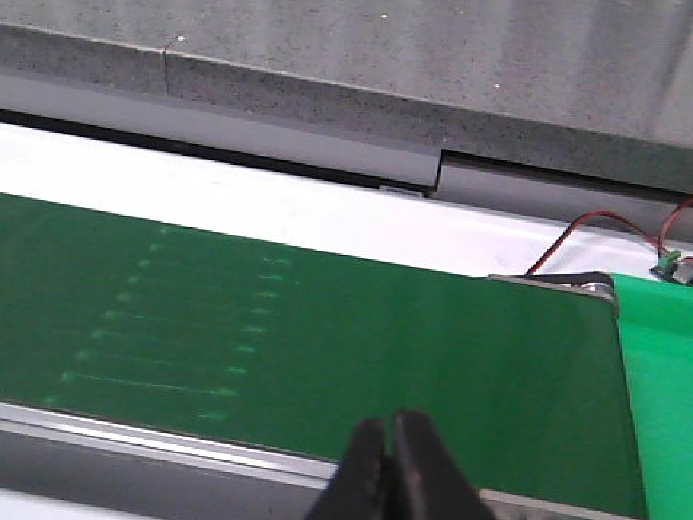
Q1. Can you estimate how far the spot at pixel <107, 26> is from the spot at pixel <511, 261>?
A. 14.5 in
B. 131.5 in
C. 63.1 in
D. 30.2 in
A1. A

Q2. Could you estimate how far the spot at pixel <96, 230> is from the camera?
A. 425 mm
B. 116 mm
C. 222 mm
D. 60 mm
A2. A

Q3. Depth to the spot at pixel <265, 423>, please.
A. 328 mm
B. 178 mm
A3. A

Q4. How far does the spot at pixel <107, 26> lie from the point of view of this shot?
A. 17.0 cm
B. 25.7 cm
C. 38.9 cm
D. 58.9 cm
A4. D

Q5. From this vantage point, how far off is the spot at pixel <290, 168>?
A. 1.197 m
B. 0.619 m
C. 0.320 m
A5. B

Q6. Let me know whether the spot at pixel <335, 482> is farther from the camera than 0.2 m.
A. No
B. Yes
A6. A

